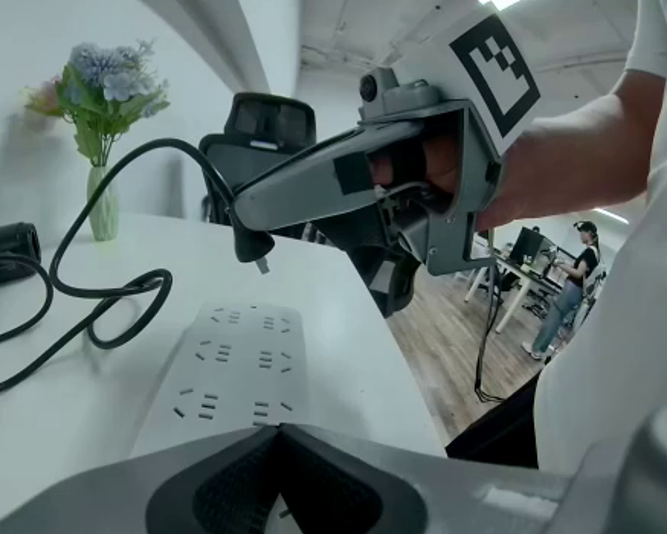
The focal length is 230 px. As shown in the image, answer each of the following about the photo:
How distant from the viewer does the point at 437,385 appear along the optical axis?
1.368 meters

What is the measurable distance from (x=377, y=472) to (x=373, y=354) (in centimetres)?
18.3

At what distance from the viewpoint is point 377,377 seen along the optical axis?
20.5 cm

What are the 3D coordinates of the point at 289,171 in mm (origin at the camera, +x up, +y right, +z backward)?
(49, -21, -113)

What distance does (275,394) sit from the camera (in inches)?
4.69

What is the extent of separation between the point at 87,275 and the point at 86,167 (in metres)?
0.336

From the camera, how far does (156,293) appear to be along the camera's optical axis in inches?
8.24

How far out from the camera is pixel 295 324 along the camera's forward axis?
189mm

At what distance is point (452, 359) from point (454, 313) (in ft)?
3.312

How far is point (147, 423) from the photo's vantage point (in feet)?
0.239

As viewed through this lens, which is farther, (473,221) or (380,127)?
(473,221)

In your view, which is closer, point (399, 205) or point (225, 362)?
point (225, 362)

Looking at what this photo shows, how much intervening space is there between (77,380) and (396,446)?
247 mm

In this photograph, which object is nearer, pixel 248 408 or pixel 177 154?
pixel 248 408

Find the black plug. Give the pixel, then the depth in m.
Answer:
(248, 241), 0.134 m

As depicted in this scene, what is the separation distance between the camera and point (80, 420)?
2.71 inches

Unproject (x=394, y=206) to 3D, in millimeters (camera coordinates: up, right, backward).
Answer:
(45, 46, -177)

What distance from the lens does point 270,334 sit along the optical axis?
0.167 meters
